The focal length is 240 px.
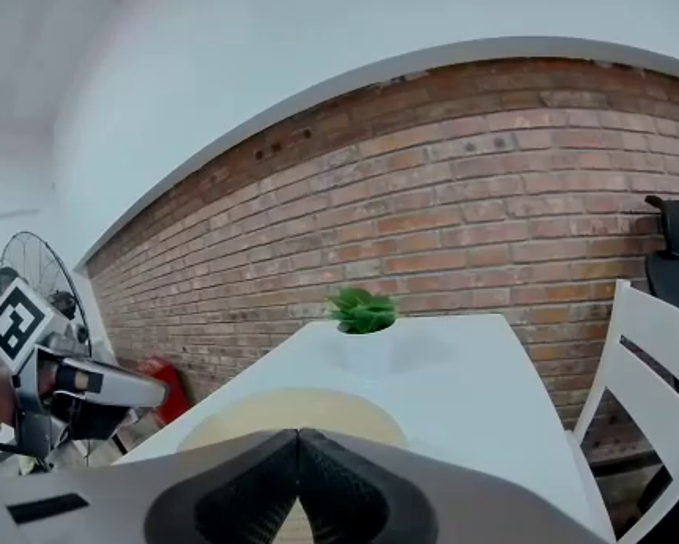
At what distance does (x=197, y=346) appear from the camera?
1143 millimetres

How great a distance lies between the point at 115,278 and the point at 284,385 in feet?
6.406

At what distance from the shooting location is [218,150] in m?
0.789

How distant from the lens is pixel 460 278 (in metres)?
0.678

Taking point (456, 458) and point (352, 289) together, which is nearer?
point (456, 458)

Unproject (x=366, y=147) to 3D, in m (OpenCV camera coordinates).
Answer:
(0.087, -0.377, 0.711)

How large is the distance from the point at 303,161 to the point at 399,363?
2.241 feet

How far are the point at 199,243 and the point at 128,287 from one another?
3.274ft

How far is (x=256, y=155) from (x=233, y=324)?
0.724 metres

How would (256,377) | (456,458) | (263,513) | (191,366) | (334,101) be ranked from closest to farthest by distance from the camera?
(263,513) < (456,458) < (256,377) < (334,101) < (191,366)

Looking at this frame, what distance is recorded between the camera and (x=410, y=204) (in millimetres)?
697

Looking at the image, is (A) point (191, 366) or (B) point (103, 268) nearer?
(A) point (191, 366)

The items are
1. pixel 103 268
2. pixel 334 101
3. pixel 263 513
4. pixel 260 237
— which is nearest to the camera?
pixel 263 513

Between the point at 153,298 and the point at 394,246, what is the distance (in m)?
1.461

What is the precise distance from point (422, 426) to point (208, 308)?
1086 mm

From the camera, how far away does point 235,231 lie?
0.917 meters

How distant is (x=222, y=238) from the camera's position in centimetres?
94.5

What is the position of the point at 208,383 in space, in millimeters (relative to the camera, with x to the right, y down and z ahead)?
(-779, 660, 1177)

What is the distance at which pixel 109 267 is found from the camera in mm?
1435

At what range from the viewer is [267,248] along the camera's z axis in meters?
0.878

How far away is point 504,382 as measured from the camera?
0.333 meters

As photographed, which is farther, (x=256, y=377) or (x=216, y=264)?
(x=216, y=264)

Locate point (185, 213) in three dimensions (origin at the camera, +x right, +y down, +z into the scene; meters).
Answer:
(-0.725, -0.308, 1.003)
